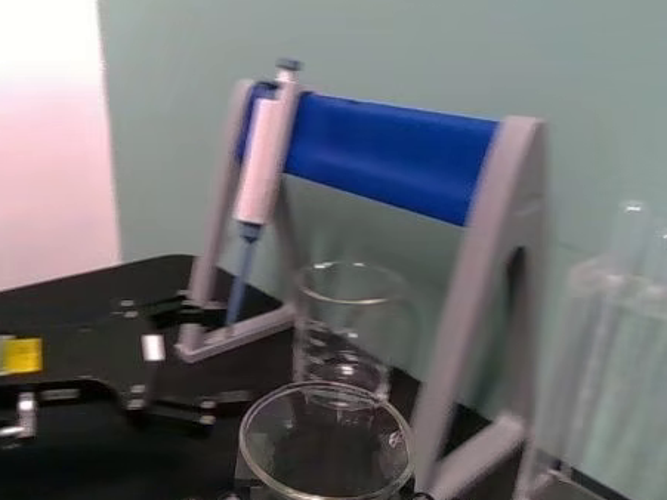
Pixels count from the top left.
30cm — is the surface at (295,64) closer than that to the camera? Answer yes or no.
no
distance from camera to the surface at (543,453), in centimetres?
About 42.5cm from the camera.
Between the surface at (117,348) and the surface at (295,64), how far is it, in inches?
Best guess: 10.4in.
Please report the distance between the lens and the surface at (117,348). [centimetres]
Roughly 34.4cm.
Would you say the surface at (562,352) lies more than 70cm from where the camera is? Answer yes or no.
no
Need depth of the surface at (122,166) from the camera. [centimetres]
About 99.7cm.
